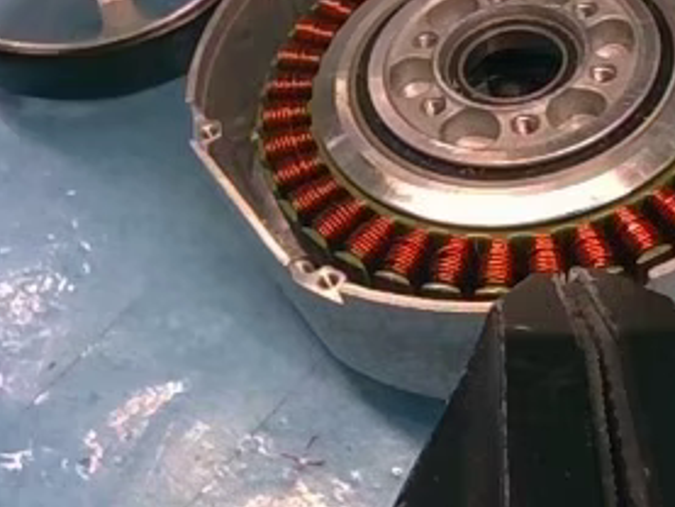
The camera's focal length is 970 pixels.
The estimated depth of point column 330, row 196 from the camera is 14.1 centimeters.
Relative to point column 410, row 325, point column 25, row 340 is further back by 5.6 centimeters.
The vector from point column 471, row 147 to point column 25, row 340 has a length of 8.7 centimeters.
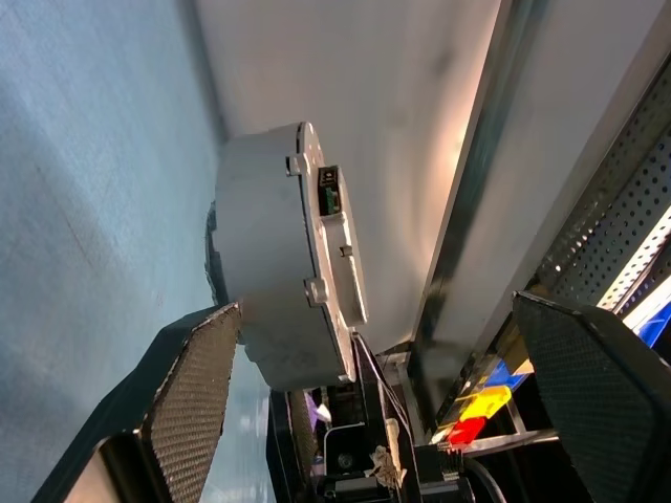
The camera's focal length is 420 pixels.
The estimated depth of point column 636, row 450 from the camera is 6.3 centimeters.
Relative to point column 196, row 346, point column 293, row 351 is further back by 3.5 centimeters.
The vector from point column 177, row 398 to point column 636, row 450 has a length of 7.4 centimeters.
